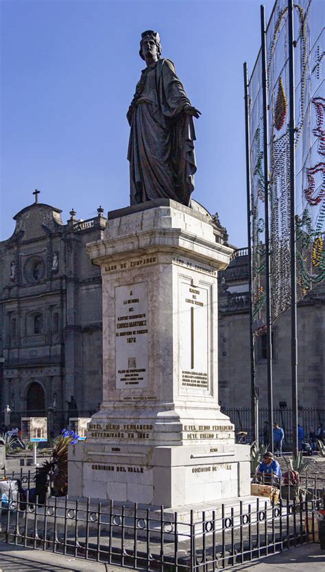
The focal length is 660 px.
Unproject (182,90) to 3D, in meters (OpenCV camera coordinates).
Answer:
(0.32, -3.15, 10.65)

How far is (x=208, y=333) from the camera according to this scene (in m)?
10.3

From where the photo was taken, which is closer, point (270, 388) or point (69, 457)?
point (69, 457)

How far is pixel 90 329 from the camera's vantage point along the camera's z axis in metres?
46.2

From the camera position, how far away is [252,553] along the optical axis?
25.5ft

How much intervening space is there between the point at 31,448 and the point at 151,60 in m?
25.3

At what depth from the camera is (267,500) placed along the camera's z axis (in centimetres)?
989

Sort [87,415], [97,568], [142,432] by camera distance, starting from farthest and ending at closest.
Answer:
[87,415], [142,432], [97,568]

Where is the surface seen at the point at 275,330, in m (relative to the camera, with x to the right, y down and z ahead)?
(6.02, 2.36, 35.19)

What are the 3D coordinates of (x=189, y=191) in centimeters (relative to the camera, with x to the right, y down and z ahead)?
(44, -153, 1065)

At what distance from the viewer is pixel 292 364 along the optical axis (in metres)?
14.9

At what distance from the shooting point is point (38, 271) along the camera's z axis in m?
51.6

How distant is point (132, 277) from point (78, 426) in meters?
16.5

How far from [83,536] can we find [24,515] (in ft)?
5.26

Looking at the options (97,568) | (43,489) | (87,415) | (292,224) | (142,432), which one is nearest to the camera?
(97,568)

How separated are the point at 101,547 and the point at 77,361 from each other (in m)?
39.0

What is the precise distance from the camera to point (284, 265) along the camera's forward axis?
17.6 metres

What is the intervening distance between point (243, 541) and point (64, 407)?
39.1m

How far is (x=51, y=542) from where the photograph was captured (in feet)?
27.0

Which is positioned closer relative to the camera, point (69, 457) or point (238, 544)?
point (238, 544)

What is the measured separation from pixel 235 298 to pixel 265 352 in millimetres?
3813

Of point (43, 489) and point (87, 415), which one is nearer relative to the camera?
point (43, 489)

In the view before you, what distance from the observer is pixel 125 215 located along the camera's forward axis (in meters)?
10.4
